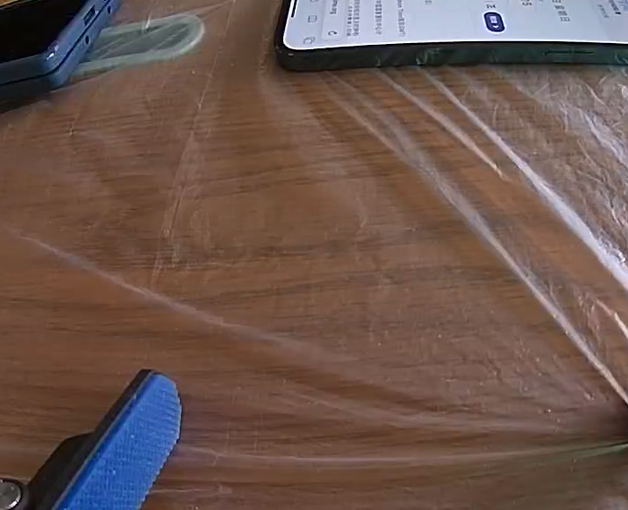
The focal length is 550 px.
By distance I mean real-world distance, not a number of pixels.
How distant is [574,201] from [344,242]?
0.06 m

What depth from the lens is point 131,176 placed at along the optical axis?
15.7 cm

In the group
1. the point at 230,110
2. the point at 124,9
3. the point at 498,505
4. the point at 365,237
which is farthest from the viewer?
the point at 124,9

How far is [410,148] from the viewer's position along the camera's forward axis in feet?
0.48

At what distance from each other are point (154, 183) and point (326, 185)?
0.05m

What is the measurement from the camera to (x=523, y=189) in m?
0.14

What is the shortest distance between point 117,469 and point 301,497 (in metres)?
0.04

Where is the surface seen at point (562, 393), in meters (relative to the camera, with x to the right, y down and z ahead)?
(0.051, 0.030, 0.106)

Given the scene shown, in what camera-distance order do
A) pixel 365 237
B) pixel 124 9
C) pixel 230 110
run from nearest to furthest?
pixel 365 237, pixel 230 110, pixel 124 9

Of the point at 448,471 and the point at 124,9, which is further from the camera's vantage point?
the point at 124,9

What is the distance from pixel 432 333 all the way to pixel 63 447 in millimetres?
79

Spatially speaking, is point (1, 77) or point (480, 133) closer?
point (480, 133)

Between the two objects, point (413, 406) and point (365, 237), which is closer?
point (413, 406)

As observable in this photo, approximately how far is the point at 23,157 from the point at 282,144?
0.307 ft

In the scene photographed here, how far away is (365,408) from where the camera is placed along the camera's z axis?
11.2 cm

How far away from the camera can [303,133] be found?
0.16 m

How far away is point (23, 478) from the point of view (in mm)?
112

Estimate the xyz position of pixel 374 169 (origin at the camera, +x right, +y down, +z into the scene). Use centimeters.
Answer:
(1.6, -2.2, 14.5)

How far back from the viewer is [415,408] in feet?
0.36

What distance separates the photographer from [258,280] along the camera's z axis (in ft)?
0.43

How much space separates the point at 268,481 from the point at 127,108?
0.417 ft

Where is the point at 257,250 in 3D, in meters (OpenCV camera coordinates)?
(-0.014, -0.001, 0.137)

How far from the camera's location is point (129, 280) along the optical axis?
0.452 ft
